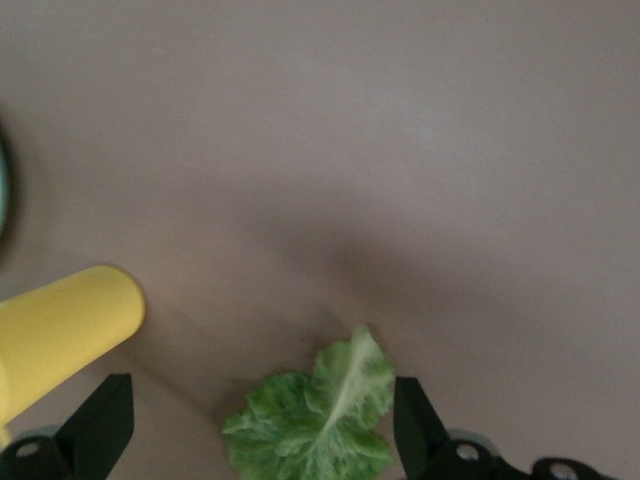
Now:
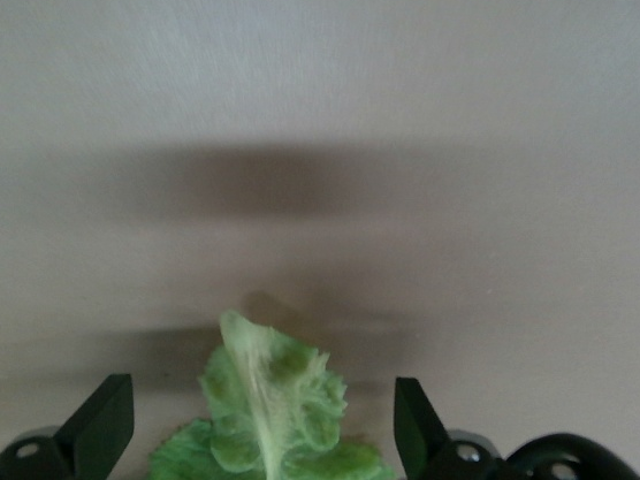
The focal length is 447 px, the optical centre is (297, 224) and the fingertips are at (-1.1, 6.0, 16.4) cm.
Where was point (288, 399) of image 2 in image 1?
[362, 387]
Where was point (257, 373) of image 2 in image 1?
[359, 365]
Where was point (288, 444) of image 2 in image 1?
[347, 412]
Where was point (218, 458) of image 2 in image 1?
[306, 398]
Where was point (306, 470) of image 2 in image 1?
[348, 431]
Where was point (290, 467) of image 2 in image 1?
[340, 425]
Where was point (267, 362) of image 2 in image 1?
[367, 362]
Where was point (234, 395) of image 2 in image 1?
[335, 369]
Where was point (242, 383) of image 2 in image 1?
[346, 366]
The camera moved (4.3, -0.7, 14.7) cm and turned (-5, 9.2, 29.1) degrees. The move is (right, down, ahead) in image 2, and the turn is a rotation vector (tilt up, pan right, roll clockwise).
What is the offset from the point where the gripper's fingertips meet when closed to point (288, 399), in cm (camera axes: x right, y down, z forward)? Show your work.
In image 1: (362, 387)
Lens distortion: small
With the camera's turn undone = (362, 387) rotated by (5, -9.2, -29.1) degrees = (350, 311)
Parallax in y = 311 - 399 = -88 px
Pixels from centre = 311 - 224 = 87 px
Depth = (focal length * move down - pixels from centre * move ahead) / parallax = (447 * (-0.7) - 87 * 14.7) / (-88) = (-312.9 - 1278.9) / (-88) = -1591.8 / (-88) = 18.1 cm
Right of the camera = (x - centre x) * depth / focal length = (288 - 297) * 18.1 / 447 = -0.4 cm
Down from the camera = (y - centre y) * depth / focal length = (399 - 224) * 18.1 / 447 = 7.1 cm
Offset = (right, down, depth) - fingertips = (-0.4, 7.1, 18.1) - (-1.1, 6.0, 16.4) = (0.7, 1.1, 1.7) cm
Between the fingers? no
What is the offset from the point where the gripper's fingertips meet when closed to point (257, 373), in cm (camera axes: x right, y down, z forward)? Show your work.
In image 1: (359, 365)
Lens distortion: small
With the camera's turn undone = (359, 365) rotated by (5, -9.2, -29.1) degrees = (338, 294)
Parallax in x = 338 - 257 = 81 px
Pixels from centre = 338 - 297 = 41 px
Depth = (focal length * move right - pixels from centre * move ahead) / parallax = (447 * 4.3 - 41 * 14.7) / 81 = (1922.1 - 602.7) / 81 = 1319.4 / 81 = 16.3 cm
Right of the camera = (x - centre x) * depth / focal length = (257 - 297) * 16.3 / 447 = -1.5 cm
Down from the camera = (y - centre y) * depth / focal length = (373 - 224) * 16.3 / 447 = 5.4 cm
Offset = (right, down, depth) - fingertips = (-1.5, 5.4, 16.3) - (-1.1, 6.0, 16.4) = (-0.4, -0.6, -0.1) cm
Between the fingers? yes
